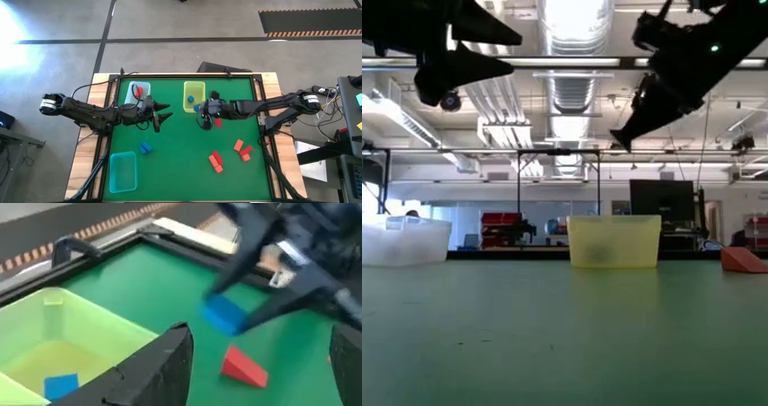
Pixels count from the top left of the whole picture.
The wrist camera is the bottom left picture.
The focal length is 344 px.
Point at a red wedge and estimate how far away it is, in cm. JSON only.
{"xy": [245, 369], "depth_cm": 42.8}
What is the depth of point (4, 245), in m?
2.089
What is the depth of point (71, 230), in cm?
247.2
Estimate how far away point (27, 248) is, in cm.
212.0
